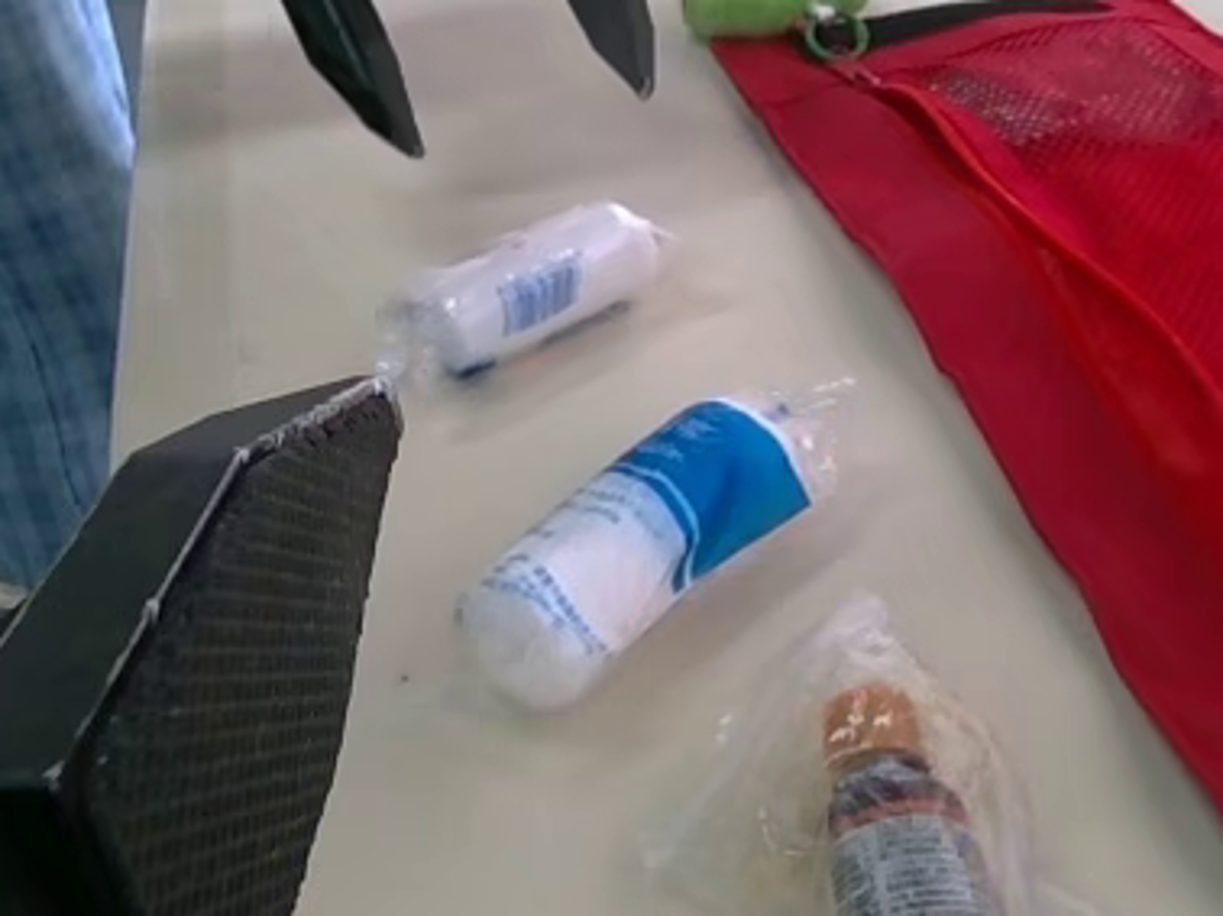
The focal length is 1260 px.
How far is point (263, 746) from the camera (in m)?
0.073
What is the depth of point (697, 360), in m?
0.342
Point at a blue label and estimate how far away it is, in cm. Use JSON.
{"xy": [719, 470], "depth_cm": 27.9}
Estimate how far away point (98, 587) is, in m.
0.065
